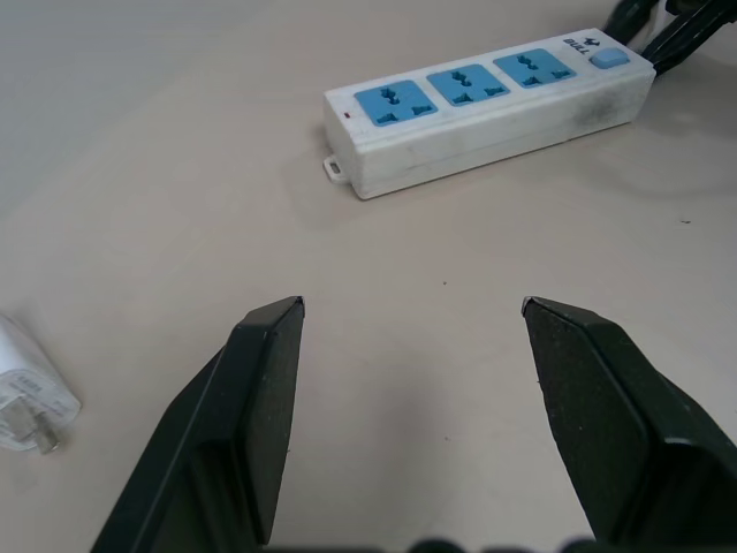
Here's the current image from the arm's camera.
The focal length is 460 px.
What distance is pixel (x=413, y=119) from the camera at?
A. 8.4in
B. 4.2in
A.
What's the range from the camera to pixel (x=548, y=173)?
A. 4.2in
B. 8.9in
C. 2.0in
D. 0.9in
B.
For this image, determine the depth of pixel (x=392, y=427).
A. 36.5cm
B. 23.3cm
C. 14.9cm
C.
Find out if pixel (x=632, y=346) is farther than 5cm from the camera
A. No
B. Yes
B.
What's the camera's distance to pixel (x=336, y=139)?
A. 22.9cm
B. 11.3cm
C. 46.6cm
A.
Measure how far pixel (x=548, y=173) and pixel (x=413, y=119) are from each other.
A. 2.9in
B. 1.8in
A.
